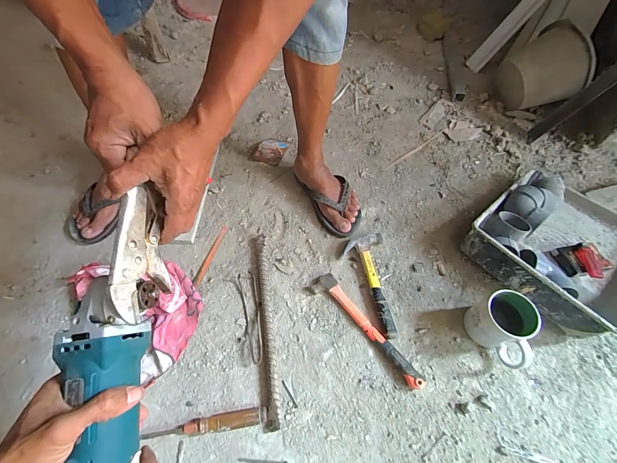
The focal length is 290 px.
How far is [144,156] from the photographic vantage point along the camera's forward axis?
0.278 metres

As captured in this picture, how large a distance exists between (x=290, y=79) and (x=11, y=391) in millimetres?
716

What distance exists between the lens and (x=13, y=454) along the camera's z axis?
0.217 meters

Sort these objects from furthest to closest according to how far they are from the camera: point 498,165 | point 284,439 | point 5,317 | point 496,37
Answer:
point 496,37 > point 498,165 > point 5,317 > point 284,439

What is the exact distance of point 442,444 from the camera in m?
0.462

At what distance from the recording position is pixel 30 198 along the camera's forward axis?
2.440 feet

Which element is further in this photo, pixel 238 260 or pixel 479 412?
pixel 238 260

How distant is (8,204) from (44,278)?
31.6cm

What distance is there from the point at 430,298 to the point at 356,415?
0.265 m

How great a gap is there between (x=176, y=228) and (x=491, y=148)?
34.86 inches

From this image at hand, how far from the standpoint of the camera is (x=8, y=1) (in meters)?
1.450

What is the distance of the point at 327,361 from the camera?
523 millimetres

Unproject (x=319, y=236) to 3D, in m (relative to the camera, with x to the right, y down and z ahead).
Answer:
(0.026, 0.012, 0.668)

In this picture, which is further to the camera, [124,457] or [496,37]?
[496,37]

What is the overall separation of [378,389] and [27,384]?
60.1cm

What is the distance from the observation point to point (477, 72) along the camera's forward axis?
108.2 centimetres

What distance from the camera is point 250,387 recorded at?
0.500 m

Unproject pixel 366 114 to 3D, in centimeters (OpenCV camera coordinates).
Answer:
(18.5, -37.3, 91.8)

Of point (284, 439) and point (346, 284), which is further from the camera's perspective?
point (346, 284)

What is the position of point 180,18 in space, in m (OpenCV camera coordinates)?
(-0.555, -0.920, 1.243)

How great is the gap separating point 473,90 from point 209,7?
1287 millimetres

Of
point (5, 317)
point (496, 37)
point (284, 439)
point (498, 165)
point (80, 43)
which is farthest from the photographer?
point (496, 37)

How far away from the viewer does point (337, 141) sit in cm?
84.5
